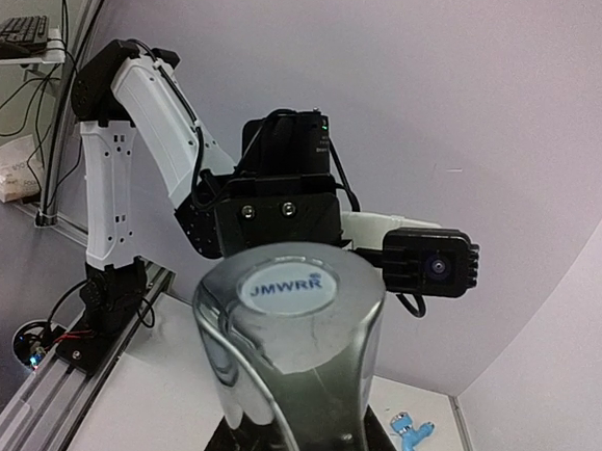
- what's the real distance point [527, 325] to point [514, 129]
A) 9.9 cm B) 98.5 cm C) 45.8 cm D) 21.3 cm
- C) 45.8 cm
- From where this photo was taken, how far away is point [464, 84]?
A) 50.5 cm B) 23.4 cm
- A) 50.5 cm
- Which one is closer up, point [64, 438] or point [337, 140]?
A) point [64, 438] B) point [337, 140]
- A) point [64, 438]
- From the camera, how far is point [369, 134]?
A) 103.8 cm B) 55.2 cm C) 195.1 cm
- B) 55.2 cm
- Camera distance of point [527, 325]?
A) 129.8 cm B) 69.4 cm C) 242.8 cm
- B) 69.4 cm
